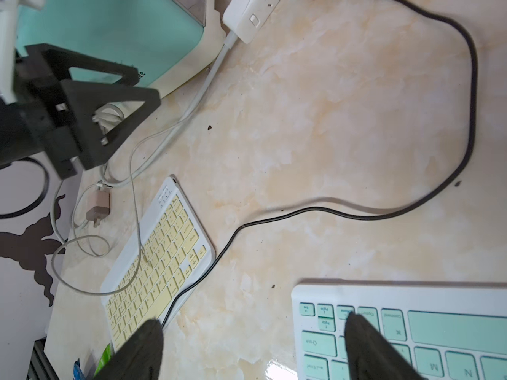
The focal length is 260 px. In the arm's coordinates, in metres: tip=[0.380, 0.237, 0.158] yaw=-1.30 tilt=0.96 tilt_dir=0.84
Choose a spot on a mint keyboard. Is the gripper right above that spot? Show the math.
Mint keyboard: pixel (468, 355)
Where the gripper would land: (360, 301)
Gap right in the image ≈ 0.061 m
Gap up in the image ≈ -0.025 m
Image right, in the arm's axes = (cos(yaw), sin(yaw)) = (cos(-1.30), sin(-1.30)) = (0.267, -0.964)
Image up, in the arm's axes = (-sin(yaw), cos(yaw)) = (0.964, 0.267)
Move = gap right × image right + gap up × image up = 0.061 × (0.267, -0.964) + (-0.025) × (0.964, 0.267) = (-0.008, -0.065) m
Goal = tip + move = (0.380, 0.237) + (-0.008, -0.065) = (0.372, 0.172) m
Distance to move = √((-0.008)² + (-0.065)²) = 0.065 m
Lined up (within 0.02 m)? 0.065 ≥ 0.02, so no
